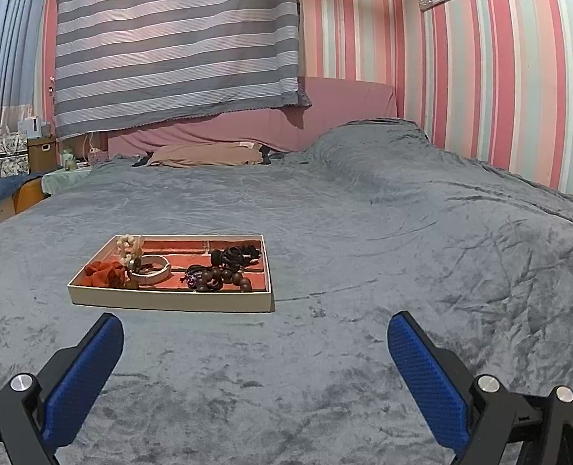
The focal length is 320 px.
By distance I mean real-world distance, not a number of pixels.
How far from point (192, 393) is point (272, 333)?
15.1cm

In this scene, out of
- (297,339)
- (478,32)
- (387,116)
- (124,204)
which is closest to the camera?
(297,339)

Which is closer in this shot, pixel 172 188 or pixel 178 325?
pixel 178 325

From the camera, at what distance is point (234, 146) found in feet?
6.407

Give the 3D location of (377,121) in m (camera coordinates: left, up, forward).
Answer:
(-0.586, 0.697, 1.905)

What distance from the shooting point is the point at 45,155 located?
1853 millimetres

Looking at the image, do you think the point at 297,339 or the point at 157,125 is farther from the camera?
the point at 157,125

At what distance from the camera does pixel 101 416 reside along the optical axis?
251 mm

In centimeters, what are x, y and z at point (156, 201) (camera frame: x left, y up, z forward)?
(43.1, 10.2, 101.1)

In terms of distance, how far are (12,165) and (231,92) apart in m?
1.622

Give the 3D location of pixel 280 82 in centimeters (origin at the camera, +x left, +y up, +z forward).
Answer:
(2.0, 94.1, 187.6)

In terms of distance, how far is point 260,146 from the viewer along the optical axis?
2007 mm

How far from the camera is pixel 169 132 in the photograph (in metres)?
1.935

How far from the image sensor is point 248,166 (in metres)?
1.672

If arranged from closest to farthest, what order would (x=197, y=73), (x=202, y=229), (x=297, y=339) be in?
(x=297, y=339)
(x=202, y=229)
(x=197, y=73)

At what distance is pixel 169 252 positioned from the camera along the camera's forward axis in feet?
2.169

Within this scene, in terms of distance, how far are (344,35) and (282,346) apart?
7.392ft

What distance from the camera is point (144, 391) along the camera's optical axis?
298 millimetres

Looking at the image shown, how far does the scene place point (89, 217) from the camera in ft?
2.762

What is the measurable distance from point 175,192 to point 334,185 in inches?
24.85

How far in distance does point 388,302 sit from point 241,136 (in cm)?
173.8

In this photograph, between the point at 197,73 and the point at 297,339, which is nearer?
the point at 297,339

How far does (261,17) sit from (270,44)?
19.8 centimetres
